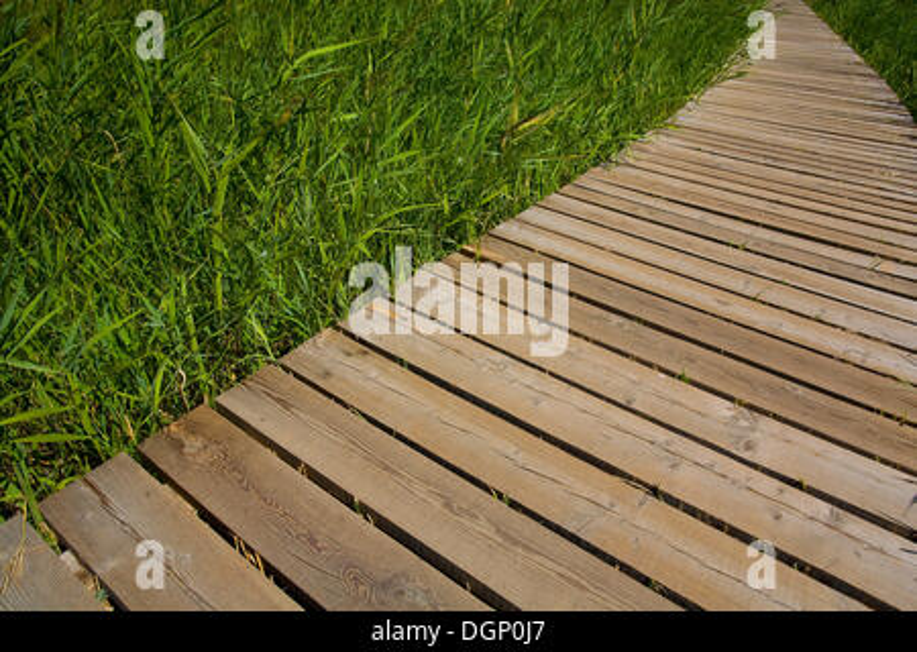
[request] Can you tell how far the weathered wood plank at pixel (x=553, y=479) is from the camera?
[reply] Estimated at 123.8 centimetres.
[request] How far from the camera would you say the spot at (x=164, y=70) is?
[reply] It's roughly 136.1 centimetres from the lens.
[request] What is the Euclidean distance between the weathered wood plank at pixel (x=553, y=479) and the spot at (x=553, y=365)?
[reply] ~28.4 centimetres
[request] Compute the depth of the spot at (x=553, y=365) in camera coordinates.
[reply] Estimated at 146.7 centimetres.
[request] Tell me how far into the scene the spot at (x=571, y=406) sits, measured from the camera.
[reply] It's 137.3 centimetres away.
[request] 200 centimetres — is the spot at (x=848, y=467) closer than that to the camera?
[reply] yes
